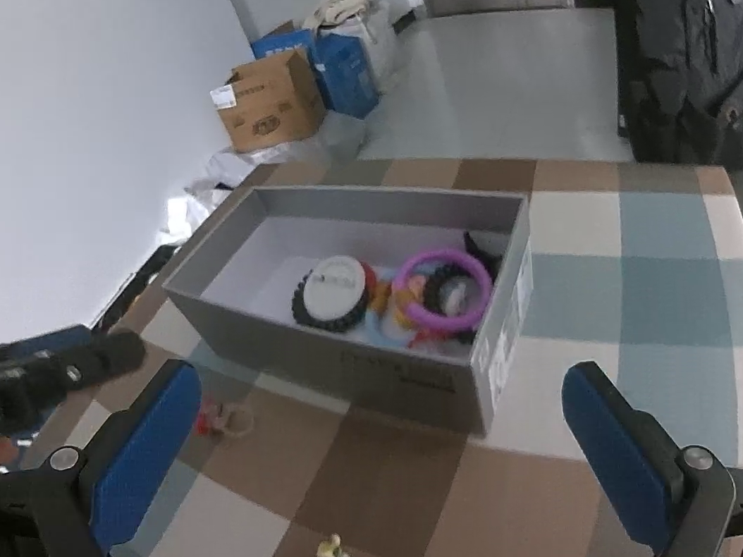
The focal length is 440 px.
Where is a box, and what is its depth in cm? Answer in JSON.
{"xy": [236, 283], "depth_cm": 27.5}
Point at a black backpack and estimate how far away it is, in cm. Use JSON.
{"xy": [690, 19], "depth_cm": 29.2}
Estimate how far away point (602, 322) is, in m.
0.20
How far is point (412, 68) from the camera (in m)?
1.77
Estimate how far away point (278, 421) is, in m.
0.21
